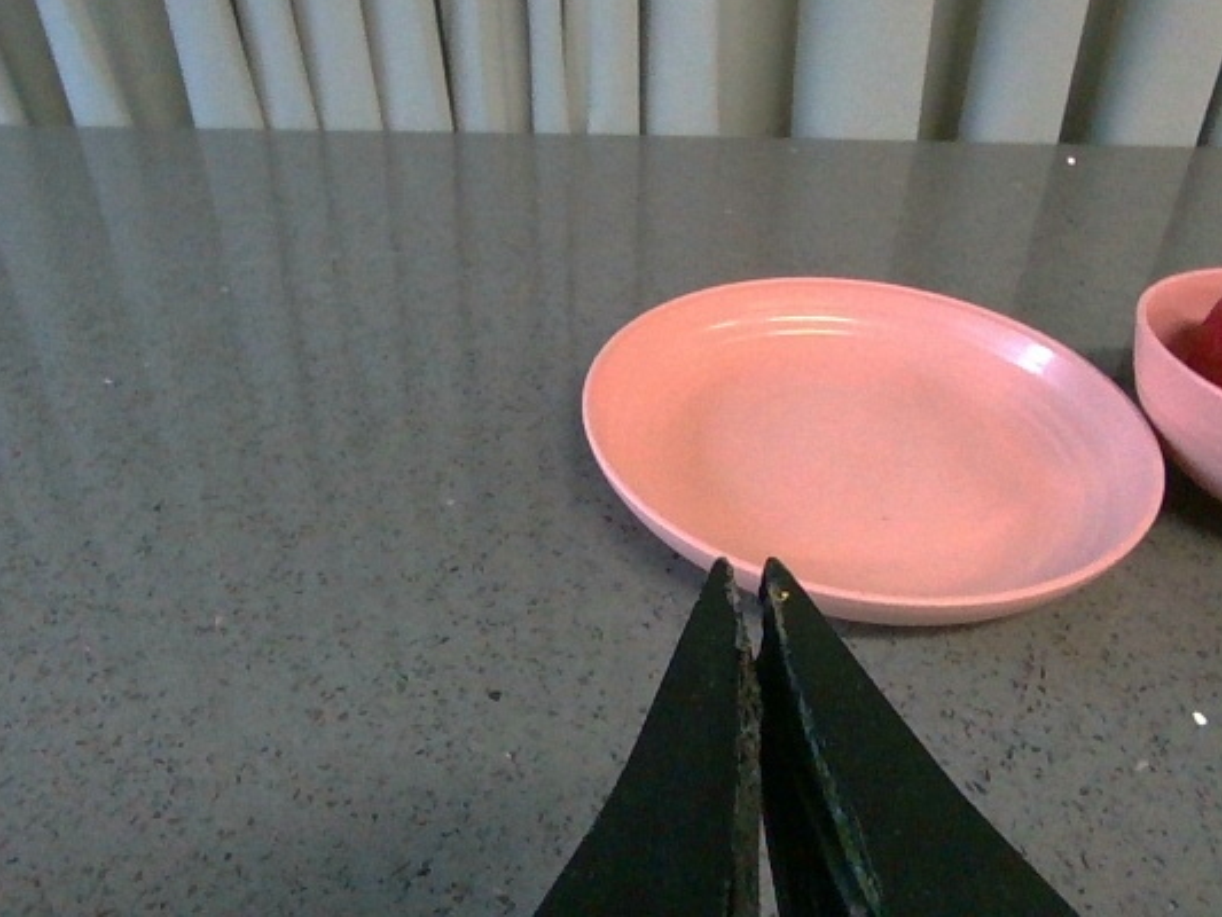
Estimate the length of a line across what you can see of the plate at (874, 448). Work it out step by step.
Real size ≈ 18.1 cm
Opposite edges: (584, 395), (1159, 510)
Apparent size = sqrt((1159 - 584)^2 + (510 - 395)^2) = 586 px
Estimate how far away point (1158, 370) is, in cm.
29.6
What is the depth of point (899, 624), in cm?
24.6
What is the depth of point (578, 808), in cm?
21.2
